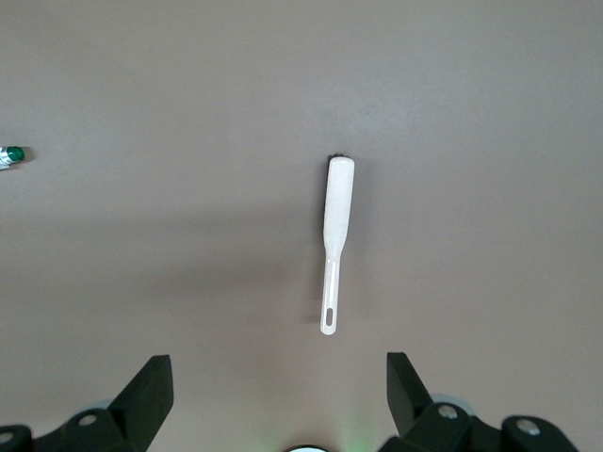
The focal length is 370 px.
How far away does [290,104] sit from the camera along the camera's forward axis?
22.87 inches

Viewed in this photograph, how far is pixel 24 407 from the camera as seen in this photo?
71.7 cm

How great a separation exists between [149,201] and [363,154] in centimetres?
37.0

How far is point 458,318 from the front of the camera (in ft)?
2.11

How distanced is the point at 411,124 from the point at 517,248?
278mm

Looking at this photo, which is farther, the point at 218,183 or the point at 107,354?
the point at 107,354

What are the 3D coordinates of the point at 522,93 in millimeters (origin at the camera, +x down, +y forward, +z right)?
(-209, 562, 340)

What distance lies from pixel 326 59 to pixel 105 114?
0.37 meters

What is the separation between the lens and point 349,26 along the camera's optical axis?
1.817ft

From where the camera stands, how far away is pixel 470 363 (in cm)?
65.9

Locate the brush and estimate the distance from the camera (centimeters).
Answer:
(334,240), 58.1 centimeters

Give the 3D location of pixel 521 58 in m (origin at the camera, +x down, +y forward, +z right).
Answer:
(-0.258, 0.553, 0.333)

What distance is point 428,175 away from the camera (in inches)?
23.41

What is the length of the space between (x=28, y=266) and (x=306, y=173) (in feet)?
1.75

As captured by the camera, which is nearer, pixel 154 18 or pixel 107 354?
pixel 154 18

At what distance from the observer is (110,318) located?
0.67 m

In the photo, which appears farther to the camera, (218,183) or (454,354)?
(454,354)

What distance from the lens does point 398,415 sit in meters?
0.14
